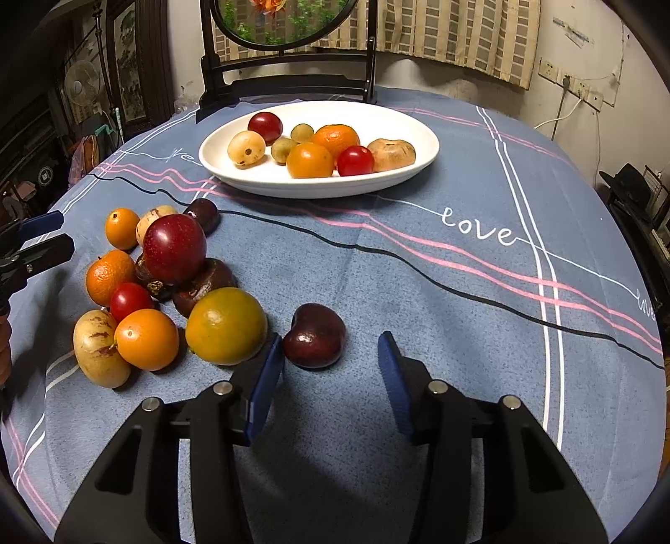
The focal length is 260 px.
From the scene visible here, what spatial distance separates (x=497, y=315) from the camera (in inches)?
5.21

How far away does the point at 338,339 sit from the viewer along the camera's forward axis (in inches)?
4.59

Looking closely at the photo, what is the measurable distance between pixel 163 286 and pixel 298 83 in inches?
17.94

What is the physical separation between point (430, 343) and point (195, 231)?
0.140 m

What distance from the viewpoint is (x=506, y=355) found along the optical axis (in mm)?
116

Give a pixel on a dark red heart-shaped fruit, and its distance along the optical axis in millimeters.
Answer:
[315,340], 112 millimeters

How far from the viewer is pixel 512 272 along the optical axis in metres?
0.151

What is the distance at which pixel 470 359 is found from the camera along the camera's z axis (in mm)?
117

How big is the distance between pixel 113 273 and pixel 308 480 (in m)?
0.170

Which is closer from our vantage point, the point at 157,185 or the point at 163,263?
the point at 163,263

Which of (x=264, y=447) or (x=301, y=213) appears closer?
(x=264, y=447)

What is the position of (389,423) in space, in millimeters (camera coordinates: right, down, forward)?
(27, 69, 101)

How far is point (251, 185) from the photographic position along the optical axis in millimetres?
174

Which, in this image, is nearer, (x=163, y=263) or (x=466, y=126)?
(x=163, y=263)

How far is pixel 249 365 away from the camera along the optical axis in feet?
0.299

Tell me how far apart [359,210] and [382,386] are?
13.1 centimetres

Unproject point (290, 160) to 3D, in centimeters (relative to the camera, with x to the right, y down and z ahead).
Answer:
(-3.3, -9.1, 19.3)

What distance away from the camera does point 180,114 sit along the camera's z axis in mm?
451
